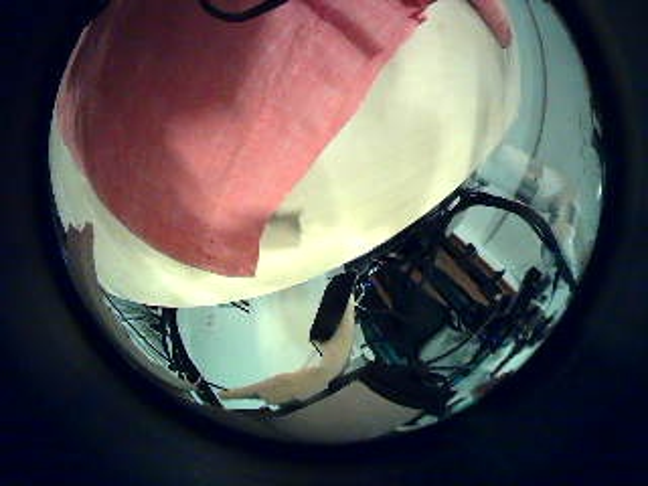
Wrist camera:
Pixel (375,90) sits 6.0 cm from the camera.
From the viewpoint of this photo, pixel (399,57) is 5.8 cm away.
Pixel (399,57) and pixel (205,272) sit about 16.2 cm from each other.
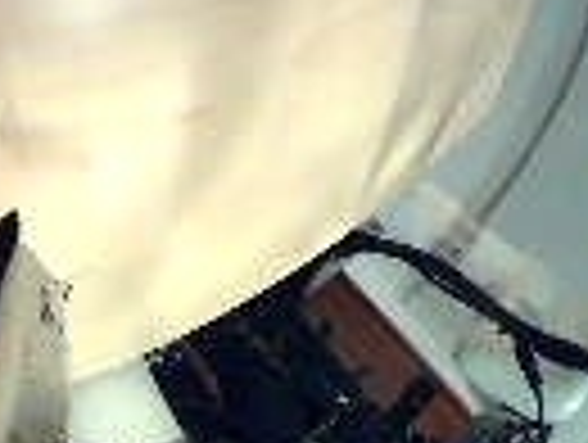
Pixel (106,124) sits 8.5 cm from the camera.
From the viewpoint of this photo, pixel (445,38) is 24.5 cm away.
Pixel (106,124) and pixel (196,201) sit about 6.7 cm from each other.
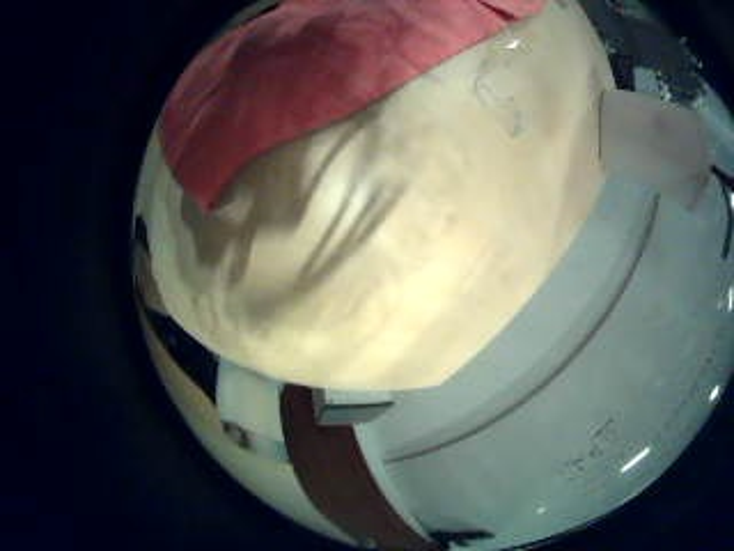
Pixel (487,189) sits 13.1 cm from the camera.
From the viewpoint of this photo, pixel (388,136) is 8.5 cm away.
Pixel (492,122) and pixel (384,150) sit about 8.0 cm from each other.
